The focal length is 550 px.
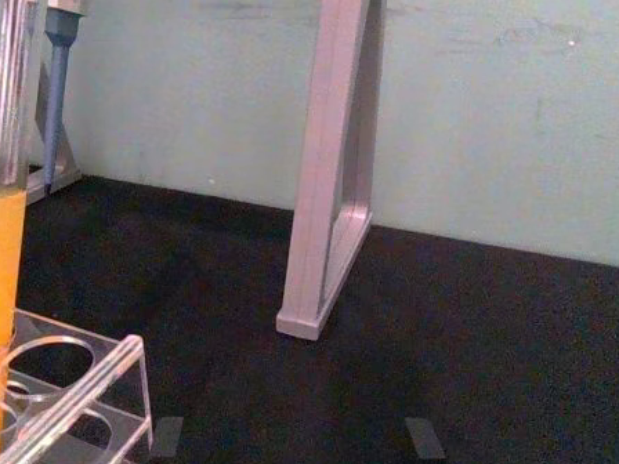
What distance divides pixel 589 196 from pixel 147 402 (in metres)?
0.355

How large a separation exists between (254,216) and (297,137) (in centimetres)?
7.5

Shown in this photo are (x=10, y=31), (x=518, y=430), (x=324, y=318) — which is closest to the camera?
(x=10, y=31)

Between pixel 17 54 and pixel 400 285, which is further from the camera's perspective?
pixel 400 285

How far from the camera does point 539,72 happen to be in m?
0.392

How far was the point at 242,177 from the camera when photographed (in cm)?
48.5

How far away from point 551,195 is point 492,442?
0.231 metres

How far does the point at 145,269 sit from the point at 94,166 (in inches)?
7.91

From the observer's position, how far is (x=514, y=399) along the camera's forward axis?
28.1 centimetres

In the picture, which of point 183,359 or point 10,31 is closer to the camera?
point 10,31

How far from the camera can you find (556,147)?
1.338 ft

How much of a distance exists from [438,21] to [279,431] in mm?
300

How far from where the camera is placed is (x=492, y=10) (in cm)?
38.4

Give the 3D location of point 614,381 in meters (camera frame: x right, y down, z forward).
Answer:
(0.165, 0.081, 0.301)

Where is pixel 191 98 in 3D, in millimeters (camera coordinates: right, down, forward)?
(-102, -114, 468)

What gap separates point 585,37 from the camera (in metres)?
0.377

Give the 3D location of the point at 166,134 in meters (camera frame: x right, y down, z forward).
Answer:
(-0.129, -0.088, 0.487)

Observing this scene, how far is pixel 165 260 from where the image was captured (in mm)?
382

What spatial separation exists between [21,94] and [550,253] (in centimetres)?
39.2

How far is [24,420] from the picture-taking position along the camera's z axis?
0.151m

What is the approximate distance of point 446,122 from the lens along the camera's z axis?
1.377 ft

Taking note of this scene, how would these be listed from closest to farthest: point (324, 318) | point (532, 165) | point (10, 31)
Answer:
point (10, 31) → point (324, 318) → point (532, 165)

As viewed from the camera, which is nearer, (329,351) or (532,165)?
(329,351)
